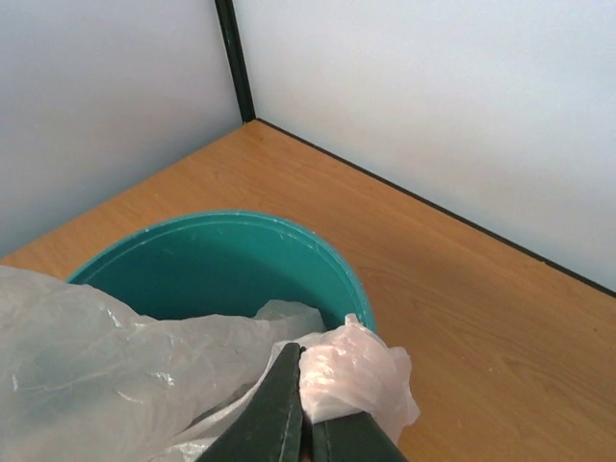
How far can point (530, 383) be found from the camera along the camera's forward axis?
472 mm

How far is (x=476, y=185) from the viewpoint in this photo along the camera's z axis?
63.4cm

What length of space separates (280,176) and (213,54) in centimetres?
35.2

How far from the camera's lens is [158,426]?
0.190 m

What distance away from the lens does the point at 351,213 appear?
70.7 cm

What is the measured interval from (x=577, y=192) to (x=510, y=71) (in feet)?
0.631

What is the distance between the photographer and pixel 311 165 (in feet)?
2.683

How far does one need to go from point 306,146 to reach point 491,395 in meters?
0.609

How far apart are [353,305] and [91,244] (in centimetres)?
61.6

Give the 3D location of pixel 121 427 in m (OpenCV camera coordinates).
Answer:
(-0.095, 0.101, 0.190)

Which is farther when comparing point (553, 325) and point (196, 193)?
point (196, 193)

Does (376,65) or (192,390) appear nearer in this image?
(192,390)

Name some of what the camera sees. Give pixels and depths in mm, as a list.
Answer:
- trash bag (361,380): 69 mm
- trash bin (212,260): 358 mm

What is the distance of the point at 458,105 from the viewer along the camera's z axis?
1.876 ft

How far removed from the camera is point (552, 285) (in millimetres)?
565

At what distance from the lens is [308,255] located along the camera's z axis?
31.5 cm

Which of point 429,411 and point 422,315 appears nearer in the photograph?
point 429,411

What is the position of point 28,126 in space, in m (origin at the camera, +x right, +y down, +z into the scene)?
(-0.515, -0.189, 0.686)
